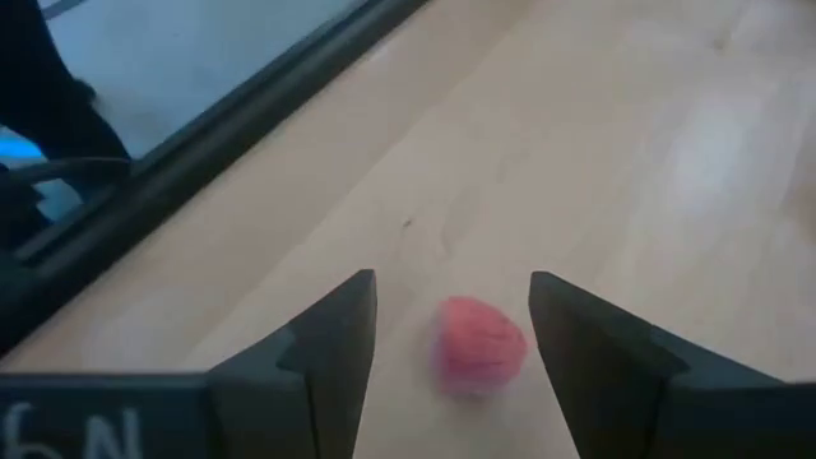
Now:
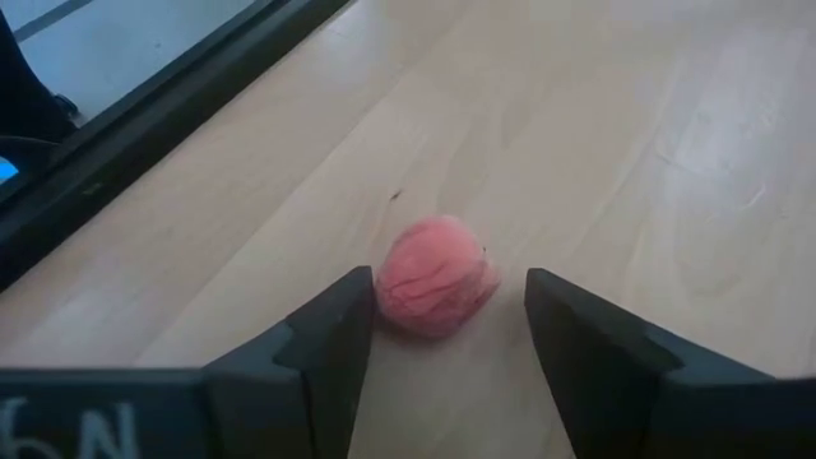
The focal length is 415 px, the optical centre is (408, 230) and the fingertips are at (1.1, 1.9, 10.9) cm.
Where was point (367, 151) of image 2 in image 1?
[389, 181]
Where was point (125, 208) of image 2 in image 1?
[187, 219]
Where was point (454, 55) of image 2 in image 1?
[469, 97]
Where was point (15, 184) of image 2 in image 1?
[101, 196]
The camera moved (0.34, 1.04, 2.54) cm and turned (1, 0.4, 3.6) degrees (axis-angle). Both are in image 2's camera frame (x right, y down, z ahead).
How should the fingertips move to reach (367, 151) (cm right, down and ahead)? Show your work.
In image 1: (389, 181)
Lens distortion: small
Corrected for the turn = (389, 181) rotated by (-1, -0.4, -3.6) degrees = (383, 190)
Parallax in y = 190 − 151 = 39 px
Pixels from centre = 190 − 230 = -40 px
Depth = (focal length × move down − pixels from centre × move ahead) ÷ parallax = (415 × 1.04 − (-40) × 2.54) ÷ 39 = (431.6 − (-101.6)) ÷ 39 = 533.2 ÷ 39 = 13.7 cm
Right of the camera = (x − centre x) × depth ÷ focal length = (367 − 408) × 13.7 ÷ 415 = -1.4 cm
Down from the camera = (y − centre y) × depth ÷ focal length = (151 − 230) × 13.7 ÷ 415 = -2.6 cm
From the fingertips = (right, down, depth) − fingertips = (-1.4, -2.6, 13.7) − (1.1, 1.9, 10.9) = (-2.5, -4.5, 2.8) cm
Between the fingers? no
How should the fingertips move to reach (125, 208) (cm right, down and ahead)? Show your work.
In image 1: (187, 219)
Lens distortion: small
Corrected for the turn = (187, 219) rotated by (-1, -0.4, -3.6) degrees = (183, 240)
Parallax in x = 183 − 125 = 58 px
Pixels from centre = 183 − 408 = -225 px
Depth = (focal length × move right − pixels from centre × move ahead) ÷ parallax = (415 × 0.34 − (-225) × 2.54) ÷ 58 = (141.1 − (-571.5)) ÷ 58 = 712.6 ÷ 58 = 12.3 cm
Right of the camera = (x − centre x) × depth ÷ focal length = (125 − 408) × 12.3 ÷ 415 = -8.4 cm
Down from the camera = (y − centre y) × depth ÷ focal length = (208 − 230) × 12.3 ÷ 415 = -0.7 cm
From the fingertips = (right, down, depth) − fingertips = (-8.4, -0.7, 12.3) − (1.1, 1.9, 10.9) = (-9.5, -2.6, 1.4) cm
Between the fingers? no
